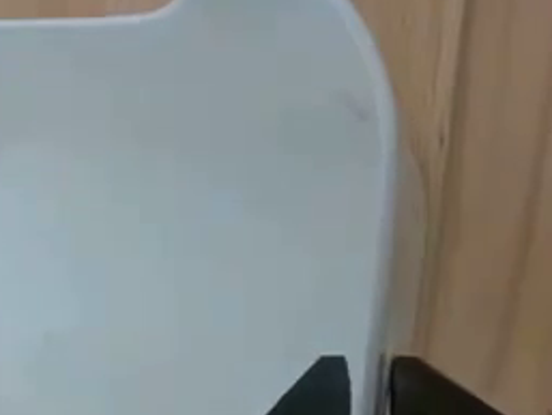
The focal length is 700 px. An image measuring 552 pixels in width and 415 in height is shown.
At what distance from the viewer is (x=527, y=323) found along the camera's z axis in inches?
10.88

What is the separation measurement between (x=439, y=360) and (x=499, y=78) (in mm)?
119

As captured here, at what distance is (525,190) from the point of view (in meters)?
0.279

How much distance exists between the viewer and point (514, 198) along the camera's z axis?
28.0cm

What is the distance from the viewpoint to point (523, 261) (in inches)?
10.95

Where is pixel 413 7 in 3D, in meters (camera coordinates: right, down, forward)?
(0.058, -0.083, 0.298)

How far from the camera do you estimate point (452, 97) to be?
0.291m

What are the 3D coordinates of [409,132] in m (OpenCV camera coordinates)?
(0.057, -0.031, 0.296)

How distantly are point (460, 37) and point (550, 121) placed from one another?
0.167ft

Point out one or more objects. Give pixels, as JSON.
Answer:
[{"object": "white basket", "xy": [54, 248]}]

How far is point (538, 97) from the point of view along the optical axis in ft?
0.914

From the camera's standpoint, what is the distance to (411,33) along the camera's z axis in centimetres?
29.7

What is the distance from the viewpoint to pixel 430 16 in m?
0.295
